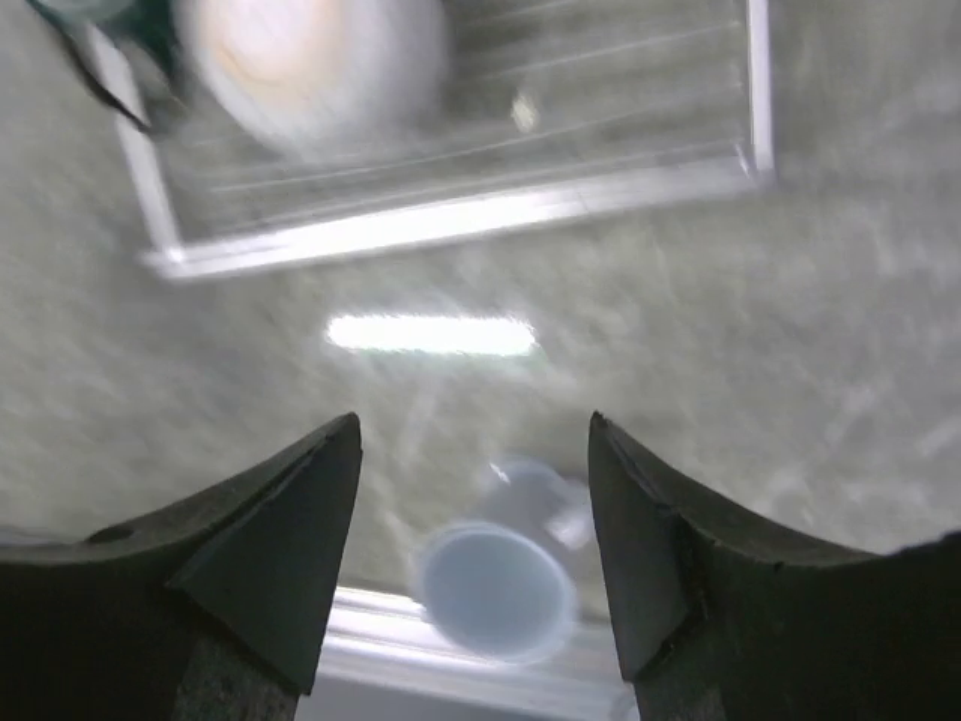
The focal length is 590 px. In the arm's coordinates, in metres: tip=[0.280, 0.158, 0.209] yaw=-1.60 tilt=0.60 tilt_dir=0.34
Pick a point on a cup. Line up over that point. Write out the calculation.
Cup: at (496, 586)
Going straight down, the gripper lands at: (572, 278)
Offset right in the picture ≈ -0.025 m
Offset up in the picture ≈ -0.155 m
Picture right, in the arm's axes = (cos(yaw), sin(yaw)) = (cos(-1.60), sin(-1.60)) = (-0.029, -1.000)
Picture up, in the arm's axes = (-sin(yaw), cos(yaw)) = (1.000, -0.029)
Move = offset right * picture right + offset up * picture up = -0.025 * (-0.029, -1.000) + (-0.155) * (1.000, -0.029) = (-0.154, 0.029) m
Target = tip + move = (0.280, 0.158) + (-0.154, 0.029) = (0.126, 0.187) m
Distance to move = sqrt((-0.154)^2 + 0.029^2) = 0.157 m
Lined up before moving (within 0.02 m)? 0.157 >= 0.02, so no
